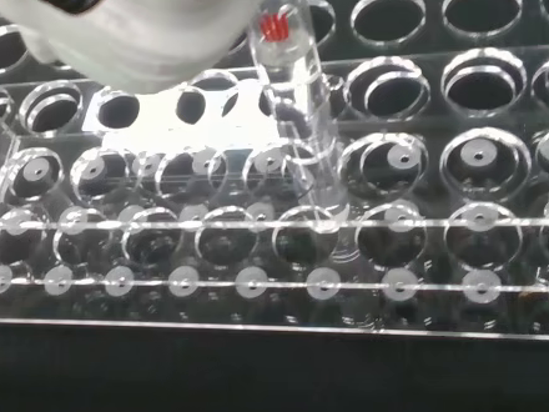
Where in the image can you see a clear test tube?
(303,122)

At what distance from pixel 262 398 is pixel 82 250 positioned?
0.276ft

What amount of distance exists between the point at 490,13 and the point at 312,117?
2.63 inches

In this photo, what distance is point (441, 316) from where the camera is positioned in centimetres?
23.2

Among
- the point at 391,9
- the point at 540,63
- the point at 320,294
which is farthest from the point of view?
the point at 320,294

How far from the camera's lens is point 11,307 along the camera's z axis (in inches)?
10.46

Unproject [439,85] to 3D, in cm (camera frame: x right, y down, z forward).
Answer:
(4.3, -3.2, 20.5)

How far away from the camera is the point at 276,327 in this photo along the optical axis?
241mm

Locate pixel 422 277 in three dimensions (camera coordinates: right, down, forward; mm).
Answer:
(45, 22, 234)

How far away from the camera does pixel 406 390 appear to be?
0.22 m

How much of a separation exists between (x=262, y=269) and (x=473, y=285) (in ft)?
0.21

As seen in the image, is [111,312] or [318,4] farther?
[111,312]

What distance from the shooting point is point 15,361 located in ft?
0.84

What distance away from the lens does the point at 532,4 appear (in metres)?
0.20

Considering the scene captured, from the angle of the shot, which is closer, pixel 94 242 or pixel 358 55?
pixel 358 55

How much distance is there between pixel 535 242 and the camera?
0.760ft

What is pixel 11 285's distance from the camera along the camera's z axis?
0.27 m

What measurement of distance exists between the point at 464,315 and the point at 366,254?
1.34 inches
